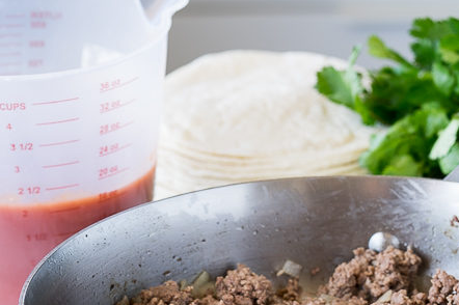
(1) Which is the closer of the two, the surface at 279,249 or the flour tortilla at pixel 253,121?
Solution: surface at 279,249
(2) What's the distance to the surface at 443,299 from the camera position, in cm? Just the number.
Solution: 82.4
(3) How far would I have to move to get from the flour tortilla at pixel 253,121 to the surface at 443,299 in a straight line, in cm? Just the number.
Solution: 28.8
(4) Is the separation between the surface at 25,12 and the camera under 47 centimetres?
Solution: No
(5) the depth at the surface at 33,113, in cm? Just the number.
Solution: 82.3
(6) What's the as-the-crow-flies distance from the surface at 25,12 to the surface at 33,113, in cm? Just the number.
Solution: 12.4
